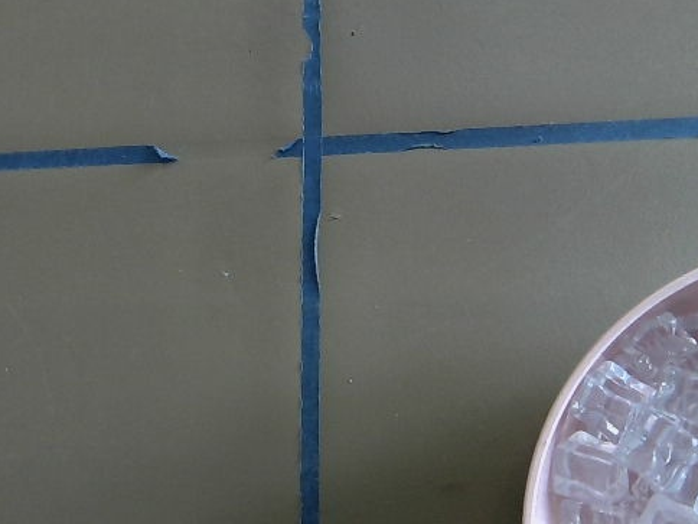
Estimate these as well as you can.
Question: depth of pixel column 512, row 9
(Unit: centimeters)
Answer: 34 cm

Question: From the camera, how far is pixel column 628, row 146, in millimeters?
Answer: 323 mm

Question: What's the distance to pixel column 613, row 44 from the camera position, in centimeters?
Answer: 33 cm

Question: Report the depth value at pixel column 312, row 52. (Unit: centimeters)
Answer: 35 cm

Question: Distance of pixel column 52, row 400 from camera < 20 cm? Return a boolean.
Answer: false

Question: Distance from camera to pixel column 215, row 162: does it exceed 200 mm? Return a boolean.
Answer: true

